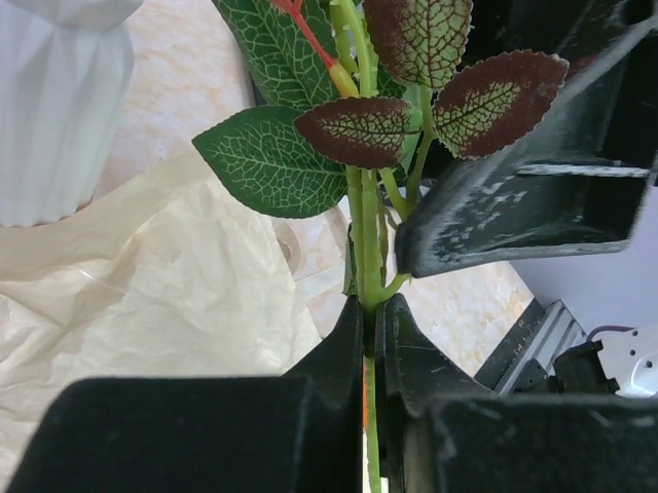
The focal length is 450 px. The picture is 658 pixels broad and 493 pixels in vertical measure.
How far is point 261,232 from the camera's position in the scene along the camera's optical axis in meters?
0.43

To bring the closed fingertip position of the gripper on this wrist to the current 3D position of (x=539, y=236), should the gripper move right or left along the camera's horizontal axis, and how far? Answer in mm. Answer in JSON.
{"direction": "right", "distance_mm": 44}

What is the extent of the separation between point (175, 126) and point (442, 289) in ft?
1.32

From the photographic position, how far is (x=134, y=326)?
34.5 centimetres

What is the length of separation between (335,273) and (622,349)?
333 millimetres

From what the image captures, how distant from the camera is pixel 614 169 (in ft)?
0.38

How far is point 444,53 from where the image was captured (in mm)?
85

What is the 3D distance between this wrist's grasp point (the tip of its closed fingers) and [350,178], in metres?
0.05

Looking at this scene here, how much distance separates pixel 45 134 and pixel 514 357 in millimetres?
619

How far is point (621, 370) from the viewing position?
1.471 feet

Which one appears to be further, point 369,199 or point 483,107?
point 369,199

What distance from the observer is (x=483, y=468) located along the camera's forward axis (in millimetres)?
29

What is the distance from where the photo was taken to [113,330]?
337 millimetres

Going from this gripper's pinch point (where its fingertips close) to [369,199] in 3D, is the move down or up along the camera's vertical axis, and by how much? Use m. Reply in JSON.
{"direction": "up", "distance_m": 0.031}

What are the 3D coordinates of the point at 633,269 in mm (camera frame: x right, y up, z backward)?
(524, -40, -707)

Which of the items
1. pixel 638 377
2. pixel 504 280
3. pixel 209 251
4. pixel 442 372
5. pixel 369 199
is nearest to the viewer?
pixel 442 372

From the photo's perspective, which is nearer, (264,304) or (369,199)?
(369,199)

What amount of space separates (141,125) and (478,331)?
0.50 metres

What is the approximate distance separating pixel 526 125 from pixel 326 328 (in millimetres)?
410

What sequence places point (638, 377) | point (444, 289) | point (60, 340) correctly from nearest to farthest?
point (60, 340) → point (638, 377) → point (444, 289)

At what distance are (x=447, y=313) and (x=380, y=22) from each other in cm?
55.9

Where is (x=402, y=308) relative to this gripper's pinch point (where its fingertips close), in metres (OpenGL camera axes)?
(0.005, 0.001, 0.020)

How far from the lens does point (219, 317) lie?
1.254 feet

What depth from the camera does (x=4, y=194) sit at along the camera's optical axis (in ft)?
0.91

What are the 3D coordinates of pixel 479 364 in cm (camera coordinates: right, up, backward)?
(20.5, -16.0, -58.5)

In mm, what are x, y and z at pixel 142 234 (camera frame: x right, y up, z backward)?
(-154, 10, -388)
